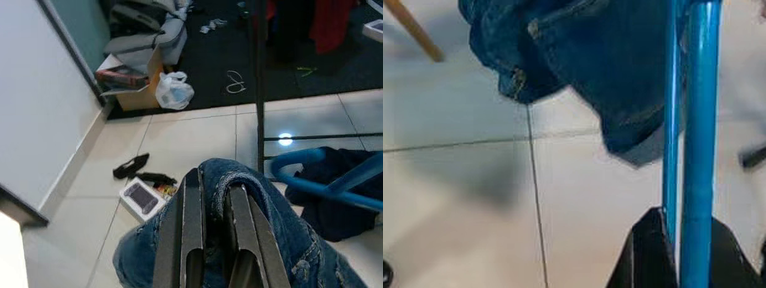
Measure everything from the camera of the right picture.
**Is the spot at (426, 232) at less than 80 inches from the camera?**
yes

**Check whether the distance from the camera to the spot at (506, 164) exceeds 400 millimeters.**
yes

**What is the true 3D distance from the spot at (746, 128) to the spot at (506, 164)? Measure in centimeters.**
44.3 centimeters

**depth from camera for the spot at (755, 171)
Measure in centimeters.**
89.2 centimeters

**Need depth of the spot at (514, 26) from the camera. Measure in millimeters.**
388 millimeters

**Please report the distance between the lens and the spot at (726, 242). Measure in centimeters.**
8.3 centimeters

